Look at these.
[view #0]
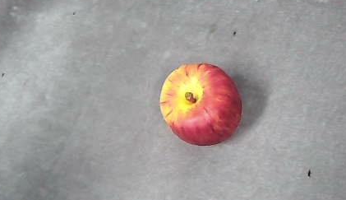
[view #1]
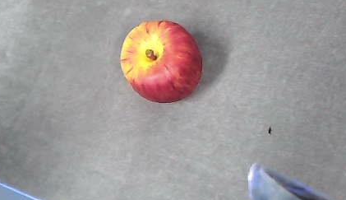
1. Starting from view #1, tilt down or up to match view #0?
up
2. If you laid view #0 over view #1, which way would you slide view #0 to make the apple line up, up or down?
up
